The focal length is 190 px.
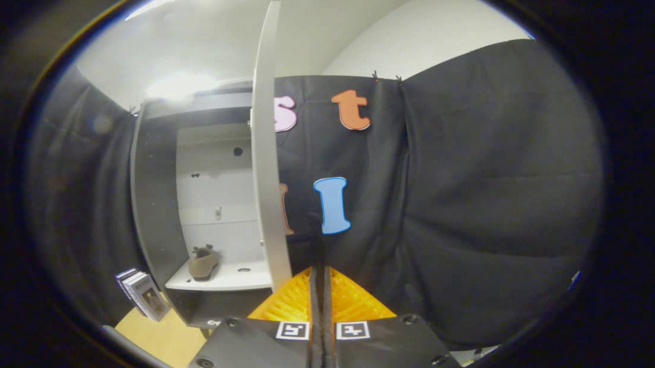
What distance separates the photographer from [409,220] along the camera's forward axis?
94.1 centimetres

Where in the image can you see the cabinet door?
[266,148]

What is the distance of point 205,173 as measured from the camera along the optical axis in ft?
2.186

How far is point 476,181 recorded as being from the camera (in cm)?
59.8

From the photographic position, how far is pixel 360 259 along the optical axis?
959 millimetres

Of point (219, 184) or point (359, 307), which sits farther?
point (219, 184)

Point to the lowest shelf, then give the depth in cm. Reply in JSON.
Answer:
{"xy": [223, 280], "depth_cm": 44.6}

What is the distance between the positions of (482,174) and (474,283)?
0.509 m

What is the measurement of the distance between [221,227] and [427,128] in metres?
1.054

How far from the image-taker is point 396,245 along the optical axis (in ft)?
3.261

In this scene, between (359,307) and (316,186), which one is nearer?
(359,307)

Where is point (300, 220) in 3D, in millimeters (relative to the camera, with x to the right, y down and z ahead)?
(-132, 203, 933)

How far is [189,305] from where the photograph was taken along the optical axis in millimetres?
420

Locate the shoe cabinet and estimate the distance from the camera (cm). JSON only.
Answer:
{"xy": [199, 207], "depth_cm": 63.8}

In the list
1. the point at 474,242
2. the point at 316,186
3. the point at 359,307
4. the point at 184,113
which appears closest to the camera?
the point at 359,307

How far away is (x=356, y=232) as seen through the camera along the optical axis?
95.4 cm

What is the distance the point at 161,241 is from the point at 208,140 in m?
0.492

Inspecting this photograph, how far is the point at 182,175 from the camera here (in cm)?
62.4

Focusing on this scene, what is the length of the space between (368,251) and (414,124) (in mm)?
811

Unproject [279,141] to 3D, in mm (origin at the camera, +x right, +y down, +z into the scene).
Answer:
(-235, -241, 925)
